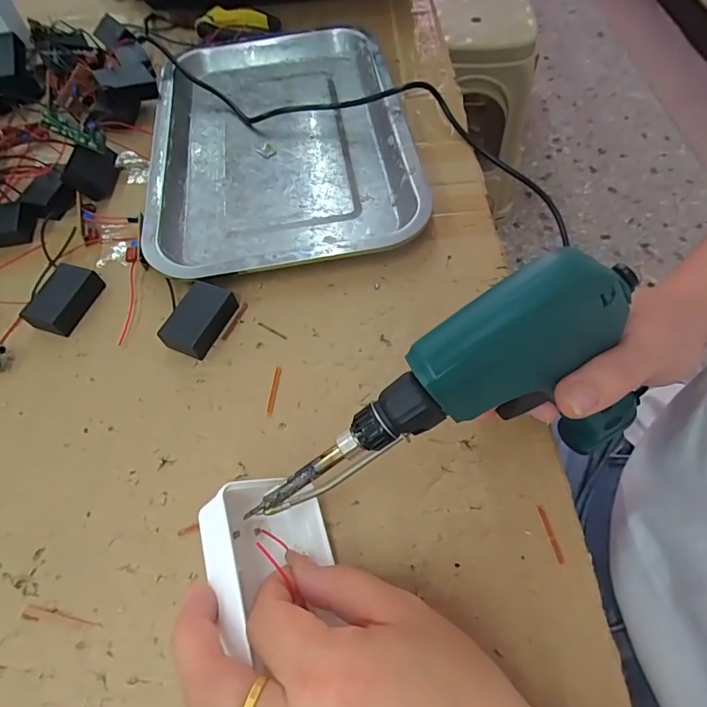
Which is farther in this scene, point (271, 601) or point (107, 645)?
point (107, 645)

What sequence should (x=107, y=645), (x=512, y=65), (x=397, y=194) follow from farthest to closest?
(x=512, y=65) → (x=397, y=194) → (x=107, y=645)

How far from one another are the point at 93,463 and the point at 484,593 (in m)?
0.227

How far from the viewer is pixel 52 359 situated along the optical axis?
0.301 metres

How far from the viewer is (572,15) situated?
7.157ft

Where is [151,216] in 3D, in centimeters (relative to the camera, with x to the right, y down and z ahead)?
(-15.2, -10.2, 33.6)

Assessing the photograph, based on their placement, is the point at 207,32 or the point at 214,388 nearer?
the point at 214,388

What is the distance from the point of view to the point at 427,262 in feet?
1.050

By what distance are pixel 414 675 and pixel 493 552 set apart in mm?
95

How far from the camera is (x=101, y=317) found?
31.7 centimetres

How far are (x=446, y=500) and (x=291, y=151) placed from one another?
0.311 metres

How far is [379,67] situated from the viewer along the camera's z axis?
0.413 meters

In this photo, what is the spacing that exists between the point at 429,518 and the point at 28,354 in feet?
0.929

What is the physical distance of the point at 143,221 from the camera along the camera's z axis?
33.5 centimetres

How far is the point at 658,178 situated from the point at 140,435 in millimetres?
1875

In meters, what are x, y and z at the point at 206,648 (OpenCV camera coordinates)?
(-0.052, 0.104, 0.159)

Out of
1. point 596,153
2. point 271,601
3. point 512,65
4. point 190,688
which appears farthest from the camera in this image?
point 596,153

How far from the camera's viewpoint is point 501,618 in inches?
8.35

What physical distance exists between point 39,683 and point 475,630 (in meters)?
0.207

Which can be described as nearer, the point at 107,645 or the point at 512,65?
the point at 107,645

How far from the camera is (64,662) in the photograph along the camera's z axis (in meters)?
0.215

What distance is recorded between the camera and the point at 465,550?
0.748 ft

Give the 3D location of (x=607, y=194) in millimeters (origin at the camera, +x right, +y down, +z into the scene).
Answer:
(849, -529, 1496)
